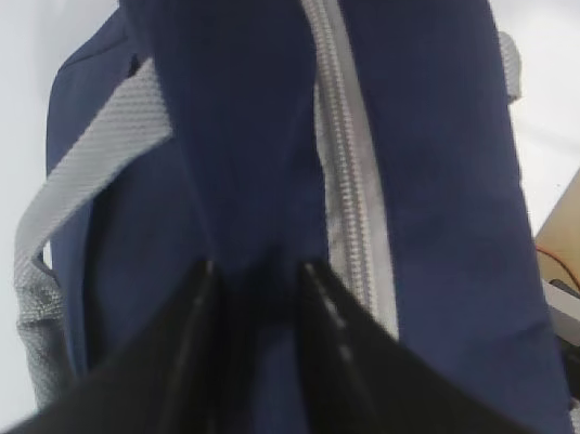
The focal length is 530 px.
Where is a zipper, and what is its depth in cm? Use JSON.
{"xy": [336, 131], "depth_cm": 12.2}
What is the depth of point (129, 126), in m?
0.122
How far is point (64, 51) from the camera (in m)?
0.322
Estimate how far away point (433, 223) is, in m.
0.137
